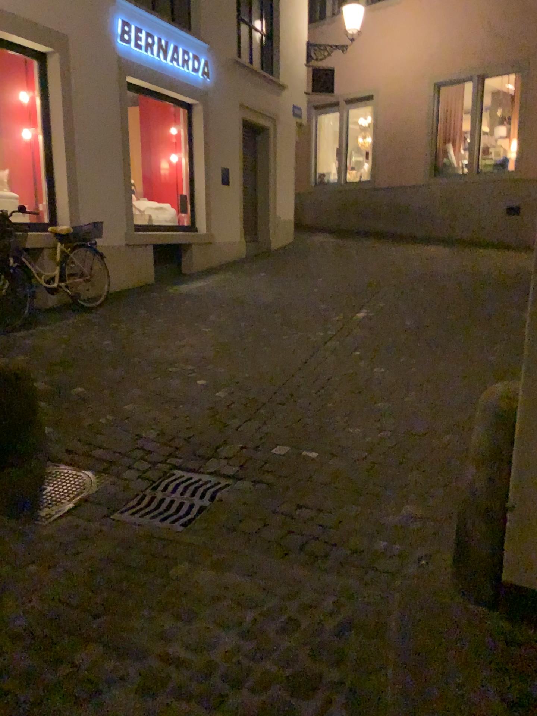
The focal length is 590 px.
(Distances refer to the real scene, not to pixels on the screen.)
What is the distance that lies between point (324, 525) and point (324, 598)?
47 centimetres

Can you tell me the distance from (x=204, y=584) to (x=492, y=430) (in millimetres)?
1123

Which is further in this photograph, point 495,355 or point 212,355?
point 212,355

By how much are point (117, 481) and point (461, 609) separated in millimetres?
1768

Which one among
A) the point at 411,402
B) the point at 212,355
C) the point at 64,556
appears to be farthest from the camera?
the point at 212,355

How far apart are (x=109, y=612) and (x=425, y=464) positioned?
1620 millimetres

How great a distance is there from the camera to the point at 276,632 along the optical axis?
1850 millimetres

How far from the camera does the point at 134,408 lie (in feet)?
12.5

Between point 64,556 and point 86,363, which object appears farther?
point 86,363

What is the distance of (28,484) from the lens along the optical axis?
9.71 ft

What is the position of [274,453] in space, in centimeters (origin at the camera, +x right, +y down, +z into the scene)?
(4, 55, 318)

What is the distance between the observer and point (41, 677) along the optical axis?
171 cm

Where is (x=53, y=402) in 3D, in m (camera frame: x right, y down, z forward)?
(-1.40, 0.34, 3.88)

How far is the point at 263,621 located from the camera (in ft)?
6.24

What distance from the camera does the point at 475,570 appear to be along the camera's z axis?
1.96 meters

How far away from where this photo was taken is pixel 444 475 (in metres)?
2.76

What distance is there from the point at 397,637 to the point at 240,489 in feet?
3.96

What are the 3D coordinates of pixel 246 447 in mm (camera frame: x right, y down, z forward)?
(-117, 536, 3270)

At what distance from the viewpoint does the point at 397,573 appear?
2.08m

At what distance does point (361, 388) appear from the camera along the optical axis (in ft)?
13.2

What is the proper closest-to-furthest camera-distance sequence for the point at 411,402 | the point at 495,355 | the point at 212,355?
the point at 411,402, the point at 495,355, the point at 212,355

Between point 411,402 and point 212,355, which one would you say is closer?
point 411,402

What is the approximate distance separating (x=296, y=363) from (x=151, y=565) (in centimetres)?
257
